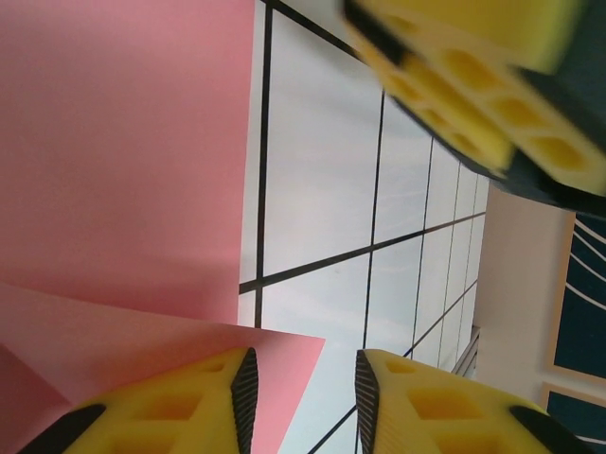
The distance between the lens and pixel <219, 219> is 12.1 centimeters.
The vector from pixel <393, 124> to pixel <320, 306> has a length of 12.1 centimeters.
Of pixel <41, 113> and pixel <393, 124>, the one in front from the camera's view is pixel <41, 113>.
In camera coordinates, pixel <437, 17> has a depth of 5.8 centimeters.
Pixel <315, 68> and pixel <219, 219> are 7.9 centimeters apart.
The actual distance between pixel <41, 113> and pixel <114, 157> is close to 1.7 centimeters.
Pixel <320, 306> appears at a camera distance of 18.1 centimeters.
